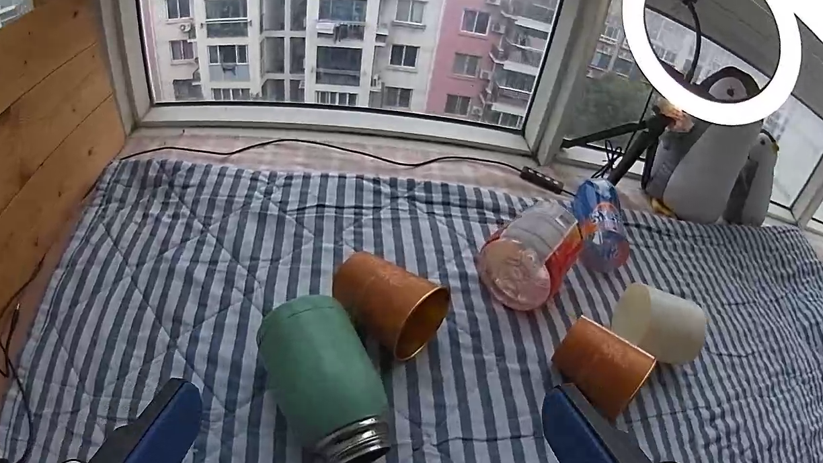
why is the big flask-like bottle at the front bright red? it's not red, it's green
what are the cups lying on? a striped quilted cloth
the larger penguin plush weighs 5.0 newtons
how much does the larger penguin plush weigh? the larger penguin plush weighs 5.0 newtons.
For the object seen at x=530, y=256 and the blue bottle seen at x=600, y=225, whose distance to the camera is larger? The blue bottle
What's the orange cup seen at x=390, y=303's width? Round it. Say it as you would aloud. Six centimetres
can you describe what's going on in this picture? a few cups and bottles are lying on their sides on a striped cloth, including two copper-orange cups, a white cup and a green flask-like bottle. penguin plushies and a glowing ring light are off to the right, and apartment buildings show through the windows behind.
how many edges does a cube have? a cube has 12 edges.
